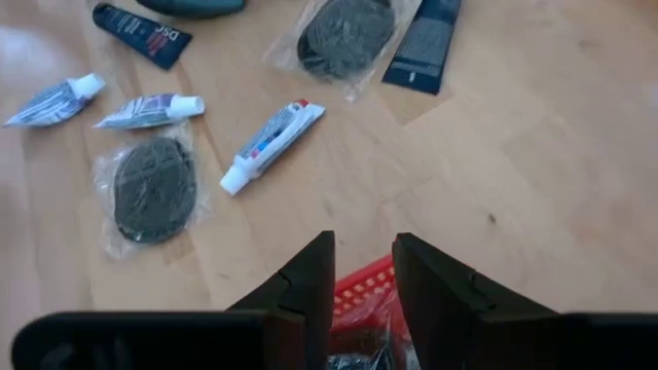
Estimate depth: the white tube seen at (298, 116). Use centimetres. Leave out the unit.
26.4

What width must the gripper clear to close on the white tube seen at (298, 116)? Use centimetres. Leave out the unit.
2.5

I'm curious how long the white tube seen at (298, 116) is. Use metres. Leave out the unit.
0.095

